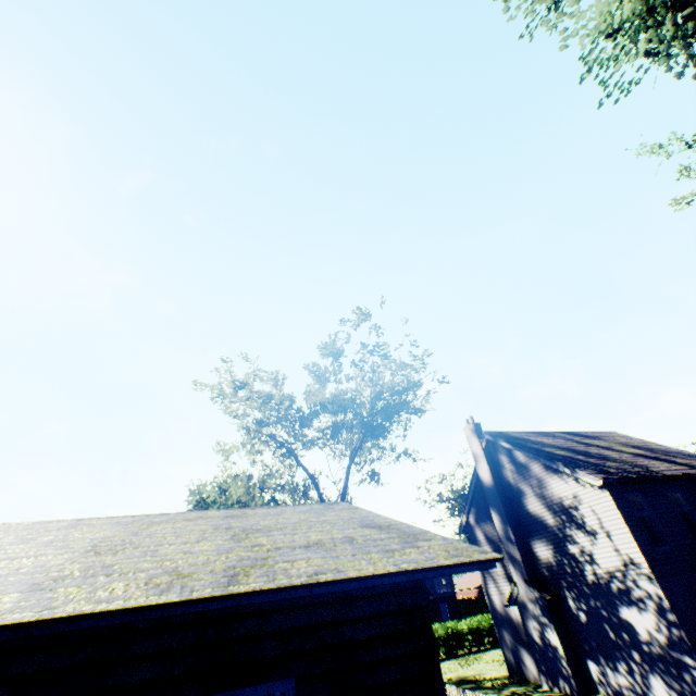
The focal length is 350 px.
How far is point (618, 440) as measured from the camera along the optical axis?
21.3 m

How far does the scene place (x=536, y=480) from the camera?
17.5 meters

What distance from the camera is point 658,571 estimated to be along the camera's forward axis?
12.7m

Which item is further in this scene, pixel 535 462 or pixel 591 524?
pixel 535 462

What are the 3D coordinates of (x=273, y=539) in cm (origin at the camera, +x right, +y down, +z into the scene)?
(-129, 331, 600)

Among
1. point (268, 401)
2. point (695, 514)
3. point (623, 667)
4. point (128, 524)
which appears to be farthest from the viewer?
point (268, 401)

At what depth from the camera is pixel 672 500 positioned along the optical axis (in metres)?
15.0

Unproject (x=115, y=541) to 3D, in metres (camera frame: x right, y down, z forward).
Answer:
(-4.12, 3.43, 6.18)

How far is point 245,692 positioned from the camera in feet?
13.7

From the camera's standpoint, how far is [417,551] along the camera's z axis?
5.06m

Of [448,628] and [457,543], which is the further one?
[448,628]

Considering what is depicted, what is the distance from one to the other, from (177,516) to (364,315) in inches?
619

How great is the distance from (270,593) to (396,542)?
2.50 meters

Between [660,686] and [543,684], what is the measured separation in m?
5.29

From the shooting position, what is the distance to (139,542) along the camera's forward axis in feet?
19.9

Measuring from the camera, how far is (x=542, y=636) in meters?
15.8

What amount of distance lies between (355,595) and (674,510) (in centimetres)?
1702

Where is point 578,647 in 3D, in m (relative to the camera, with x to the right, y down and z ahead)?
(9.82, 12.79, 14.85)

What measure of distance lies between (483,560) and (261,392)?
22.0 m

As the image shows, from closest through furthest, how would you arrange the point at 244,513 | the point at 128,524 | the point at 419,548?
the point at 419,548, the point at 128,524, the point at 244,513

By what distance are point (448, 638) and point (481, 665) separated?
534 cm

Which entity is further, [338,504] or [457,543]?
[338,504]

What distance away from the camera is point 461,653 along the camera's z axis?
85.5ft
